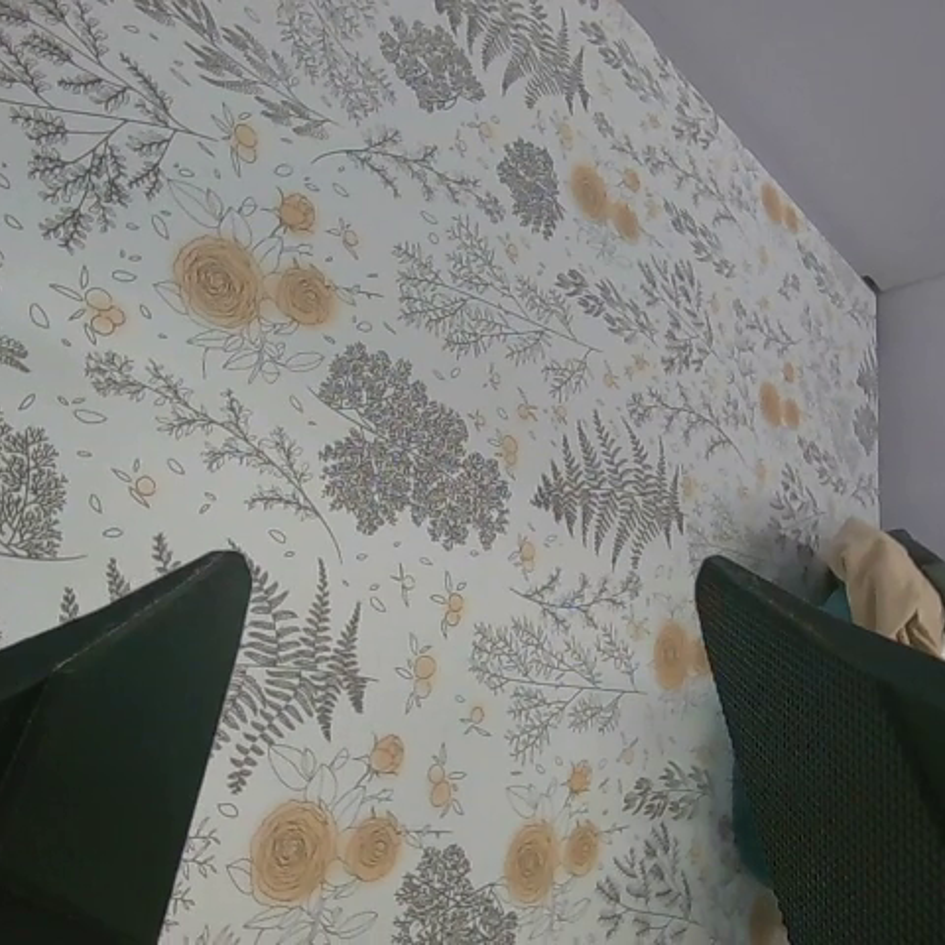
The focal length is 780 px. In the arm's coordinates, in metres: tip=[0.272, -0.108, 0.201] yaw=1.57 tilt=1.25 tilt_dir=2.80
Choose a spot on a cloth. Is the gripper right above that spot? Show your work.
Cloth: at (896, 605)
Going straight down, the gripper lands at: (109, 609)
Error right in the picture ≈ 0.435 m
Error up in the picture ≈ 0.017 m
Picture right, in the arm's axes = (cos(yaw), sin(yaw)) = (cos(1.57), sin(1.57)) = (0.001, 1.000)
Picture up, in the arm's axes = (-sin(yaw), cos(yaw)) = (-1.000, 0.001)
Move = error right × picture right + error up × picture up = 0.435 × (0.001, 1.000) + 0.017 × (-1.000, 0.001) = (-0.017, 0.435) m
New position = tip + move = (0.272, -0.108) + (-0.017, 0.435) = (0.255, 0.327) m
Length of the move = √((-0.017)² + 0.435²) = 0.435 m
Lined up (within 0.02 m)? 0.435 ≥ 0.02, so no
